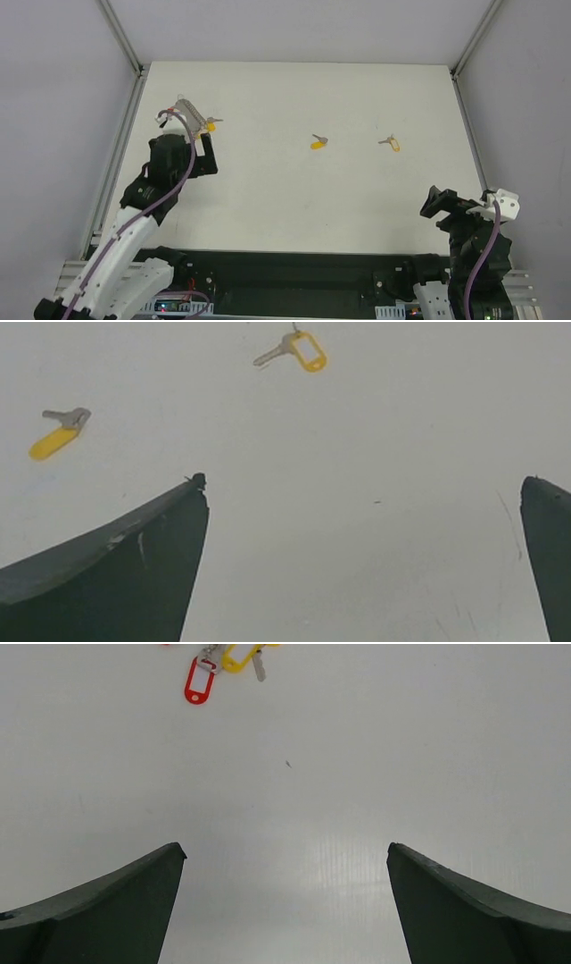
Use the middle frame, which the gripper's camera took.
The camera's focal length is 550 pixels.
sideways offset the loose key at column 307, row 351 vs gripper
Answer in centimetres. left by 5.3 centimetres
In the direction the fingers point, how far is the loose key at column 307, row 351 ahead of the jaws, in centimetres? about 28.6 centimetres
